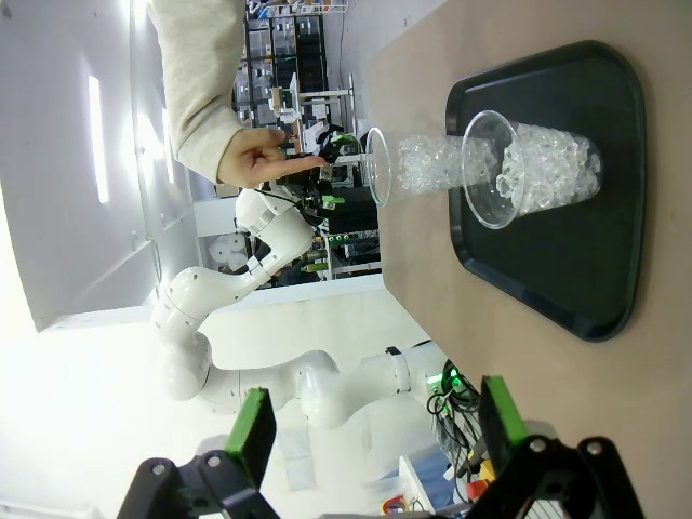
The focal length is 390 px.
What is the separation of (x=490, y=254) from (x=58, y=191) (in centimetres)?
296.5

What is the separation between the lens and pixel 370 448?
2235mm

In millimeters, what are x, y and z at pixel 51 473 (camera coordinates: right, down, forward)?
(-2130, 1459, 1931)

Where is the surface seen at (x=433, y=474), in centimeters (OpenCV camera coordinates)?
(53.9, 126.9, 215.1)

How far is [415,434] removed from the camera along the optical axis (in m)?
2.302

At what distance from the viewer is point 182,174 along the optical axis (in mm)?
5028

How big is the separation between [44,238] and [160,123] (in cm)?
276.8

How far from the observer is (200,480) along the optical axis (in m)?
0.093

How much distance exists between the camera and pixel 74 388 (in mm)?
1853

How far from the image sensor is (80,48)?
2.375 m

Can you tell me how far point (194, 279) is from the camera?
72.9cm

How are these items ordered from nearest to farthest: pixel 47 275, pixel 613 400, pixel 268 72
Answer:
pixel 613 400 → pixel 47 275 → pixel 268 72

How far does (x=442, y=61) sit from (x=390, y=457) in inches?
92.85

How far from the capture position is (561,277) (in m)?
0.355

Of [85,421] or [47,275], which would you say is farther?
[47,275]

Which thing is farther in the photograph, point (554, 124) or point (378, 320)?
point (378, 320)

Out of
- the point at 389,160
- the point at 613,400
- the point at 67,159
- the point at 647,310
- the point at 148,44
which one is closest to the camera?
the point at 647,310

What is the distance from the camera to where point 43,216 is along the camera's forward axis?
208.6 cm

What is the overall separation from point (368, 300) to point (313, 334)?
1.099 ft

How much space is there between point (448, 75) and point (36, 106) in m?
2.850

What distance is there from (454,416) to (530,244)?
0.593m

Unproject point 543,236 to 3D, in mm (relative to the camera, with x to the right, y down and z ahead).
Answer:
(209, -37, 375)

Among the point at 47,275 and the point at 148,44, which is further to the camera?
the point at 148,44
